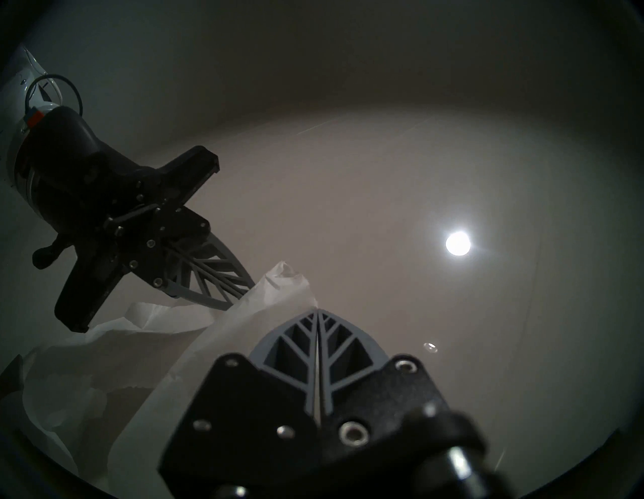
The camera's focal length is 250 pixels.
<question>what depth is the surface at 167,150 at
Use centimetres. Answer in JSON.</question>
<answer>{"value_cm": 91.3}</answer>
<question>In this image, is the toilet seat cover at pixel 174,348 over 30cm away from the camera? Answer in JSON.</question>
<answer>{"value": false}</answer>
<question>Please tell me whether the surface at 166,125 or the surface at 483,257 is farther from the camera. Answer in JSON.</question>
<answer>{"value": "surface at 166,125"}</answer>
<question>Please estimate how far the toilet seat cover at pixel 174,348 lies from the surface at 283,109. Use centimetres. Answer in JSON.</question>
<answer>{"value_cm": 123.4}</answer>
